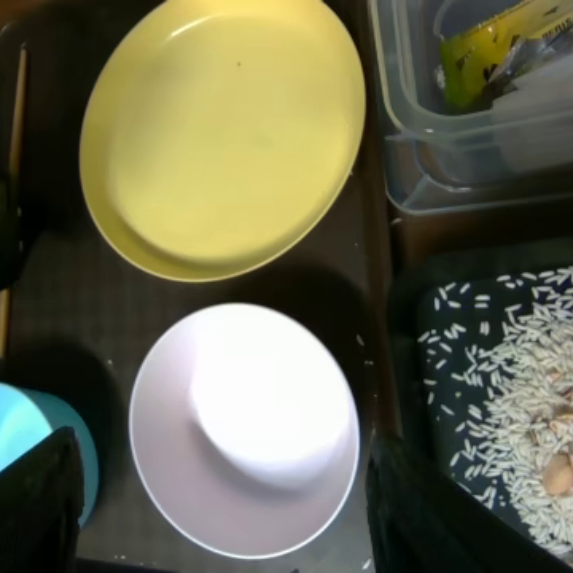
Query: Along the approach direction, how far is the round yellow plate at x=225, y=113 past the fingertips? In cm, please. Roughly is fine. Say it as you would aloud.
Result: Twenty-six centimetres
Query: how much do we translate the arm in the plane perpendicular to the gripper's axis to target the round yellow plate
In cm, please. Roughly is fine. Say it as you would aloud.
Result: Right zero centimetres; up three centimetres
